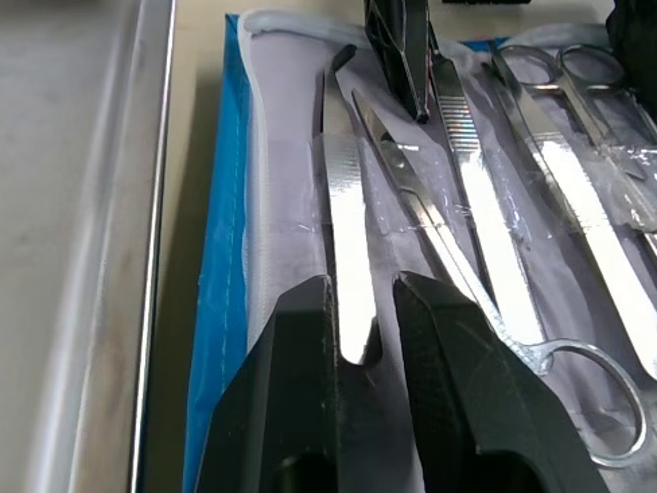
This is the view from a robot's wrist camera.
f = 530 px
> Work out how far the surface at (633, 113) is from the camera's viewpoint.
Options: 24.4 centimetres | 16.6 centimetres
16.6 centimetres
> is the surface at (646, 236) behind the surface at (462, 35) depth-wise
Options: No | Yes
No
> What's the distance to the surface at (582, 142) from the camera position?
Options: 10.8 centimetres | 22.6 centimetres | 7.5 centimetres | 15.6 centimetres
15.6 centimetres
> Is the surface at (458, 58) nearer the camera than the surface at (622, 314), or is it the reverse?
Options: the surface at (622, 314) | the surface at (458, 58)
the surface at (622, 314)
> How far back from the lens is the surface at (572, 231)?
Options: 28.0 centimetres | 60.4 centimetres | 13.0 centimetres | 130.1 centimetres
13.0 centimetres
